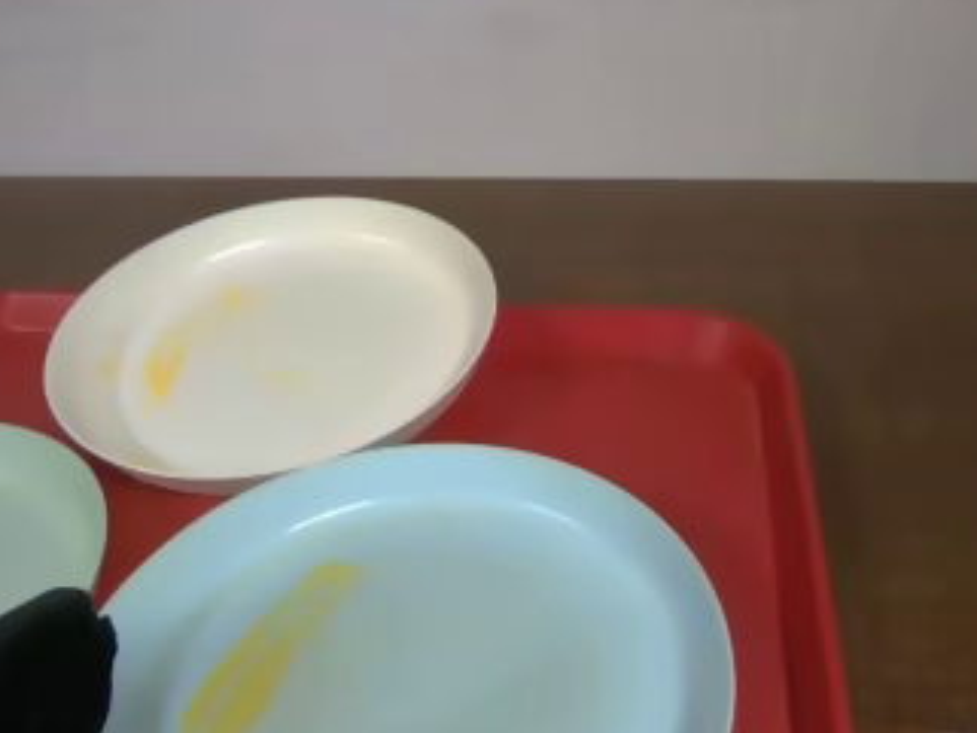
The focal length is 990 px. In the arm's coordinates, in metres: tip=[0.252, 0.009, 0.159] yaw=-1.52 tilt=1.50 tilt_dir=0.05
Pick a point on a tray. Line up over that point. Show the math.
Tray: at (646, 393)
Spot straight below the gripper: below the image
Error right in the image ≈ 0.026 m
Error up in the image ≈ 0.279 m
Image right, in the arm's axes = (cos(yaw), sin(yaw)) = (cos(-1.52), sin(-1.52)) = (0.051, -0.999)
Image up, in the arm's axes = (-sin(yaw), cos(yaw)) = (0.999, 0.051)
Move = error right · image right + error up · image up = 0.026 · (0.051, -0.999) + 0.279 · (0.999, 0.051) = (0.280, -0.012) m
New position = tip + move = (0.252, 0.009) + (0.280, -0.012) = (0.532, -0.003) m
Length of the move = √(0.280² + (-0.012)²) = 0.280 m
Lined up already (within 0.02 m)? 0.280 ≥ 0.02, so no
